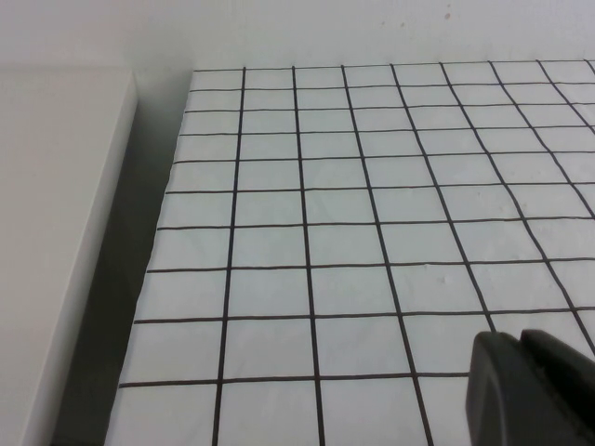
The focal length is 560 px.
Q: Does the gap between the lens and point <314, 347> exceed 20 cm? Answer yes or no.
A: Yes
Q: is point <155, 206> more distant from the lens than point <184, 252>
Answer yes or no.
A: Yes
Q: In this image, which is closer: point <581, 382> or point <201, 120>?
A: point <581, 382>
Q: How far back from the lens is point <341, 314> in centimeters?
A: 33.7
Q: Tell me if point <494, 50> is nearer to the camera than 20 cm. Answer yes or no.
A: No
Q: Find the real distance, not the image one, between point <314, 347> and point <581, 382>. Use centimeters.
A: 23.5
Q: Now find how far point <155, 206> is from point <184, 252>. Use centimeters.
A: 35.2
